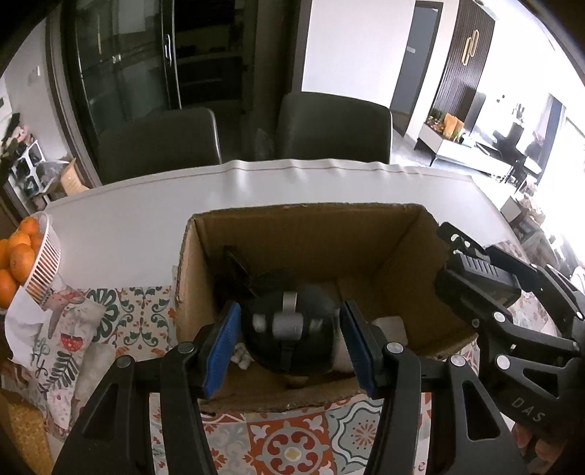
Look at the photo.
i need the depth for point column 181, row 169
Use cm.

Approximately 46.0 cm.

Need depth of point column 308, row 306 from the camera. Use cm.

It's about 10.6 cm away.

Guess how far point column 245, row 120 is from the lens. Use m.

1.363 m.

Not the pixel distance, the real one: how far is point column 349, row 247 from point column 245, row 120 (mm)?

That's roughly 1477 mm.

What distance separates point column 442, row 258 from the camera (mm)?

It's roughly 190 mm from the lens.

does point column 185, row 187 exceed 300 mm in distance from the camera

yep

